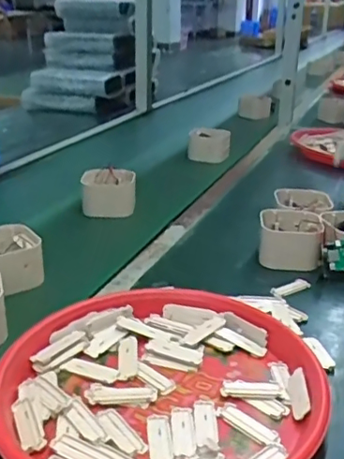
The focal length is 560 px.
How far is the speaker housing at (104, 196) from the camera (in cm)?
96.6
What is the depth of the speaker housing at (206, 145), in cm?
129.0
